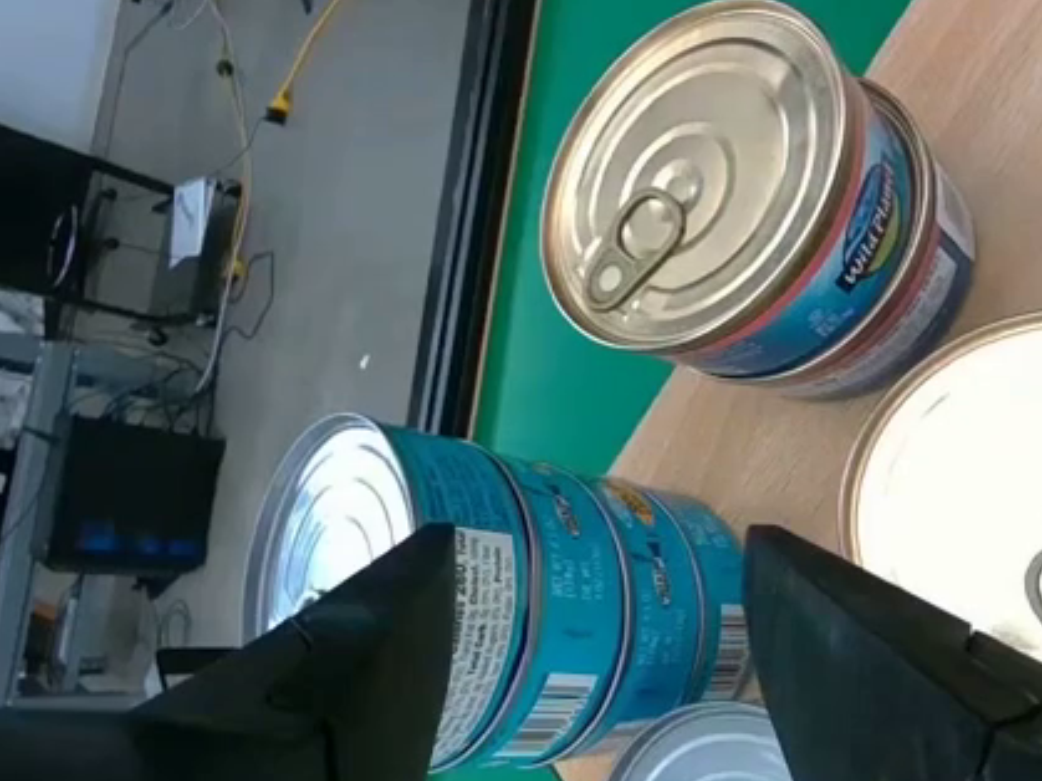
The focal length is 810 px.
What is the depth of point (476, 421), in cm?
42.6
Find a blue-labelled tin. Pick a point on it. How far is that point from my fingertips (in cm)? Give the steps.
Where the fingertips would meet: at (594, 573), depth ≈ 11.0 cm
Blue-labelled tin: at (575, 647), depth ≈ 18.8 cm
Forward = object depth − fingertip depth = 18.8 − 11.0 = 7.8 cm
Right of the fingertips ≈ 0.3 cm
Down from the fingertips ≈ 3.1 cm
Distance = √(forward² + right² + down²) = √(7.8² + 0.3² + 3.1²) = 8.4 cm
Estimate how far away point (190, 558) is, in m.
2.425
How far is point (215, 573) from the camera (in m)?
2.390
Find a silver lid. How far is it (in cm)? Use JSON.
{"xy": [692, 190], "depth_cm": 18.2}
